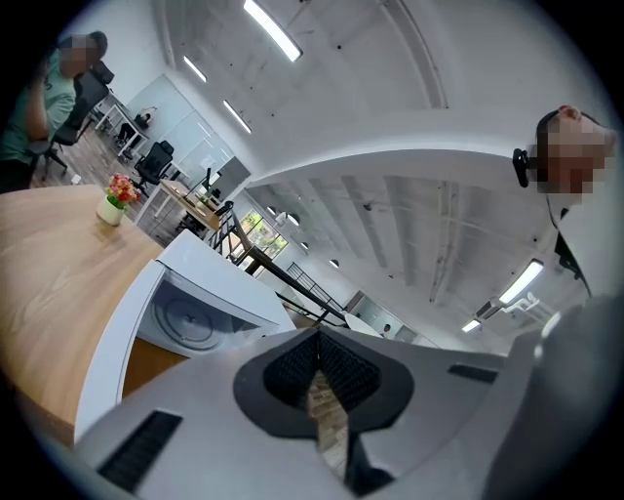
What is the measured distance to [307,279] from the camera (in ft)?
19.865

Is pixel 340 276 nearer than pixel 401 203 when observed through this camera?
No

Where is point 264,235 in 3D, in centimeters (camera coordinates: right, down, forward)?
(-196.3, -63.0, 568.0)

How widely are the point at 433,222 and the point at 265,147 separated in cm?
487.4

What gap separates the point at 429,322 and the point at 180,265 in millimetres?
7217

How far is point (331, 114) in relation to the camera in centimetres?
203.6

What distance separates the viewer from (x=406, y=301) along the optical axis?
5221 mm

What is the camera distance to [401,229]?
3.230 m

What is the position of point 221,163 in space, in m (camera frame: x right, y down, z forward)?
(-2.831, -2.710, 3.699)

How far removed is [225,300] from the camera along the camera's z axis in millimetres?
297

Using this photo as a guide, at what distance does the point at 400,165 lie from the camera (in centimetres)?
85.0

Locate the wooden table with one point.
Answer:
(58, 255)

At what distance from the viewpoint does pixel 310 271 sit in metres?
6.197

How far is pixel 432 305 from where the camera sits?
4.619m

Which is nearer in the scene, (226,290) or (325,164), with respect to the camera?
(226,290)

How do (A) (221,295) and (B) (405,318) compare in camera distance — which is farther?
(B) (405,318)

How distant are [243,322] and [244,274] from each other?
178mm

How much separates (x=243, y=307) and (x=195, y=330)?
0.743ft
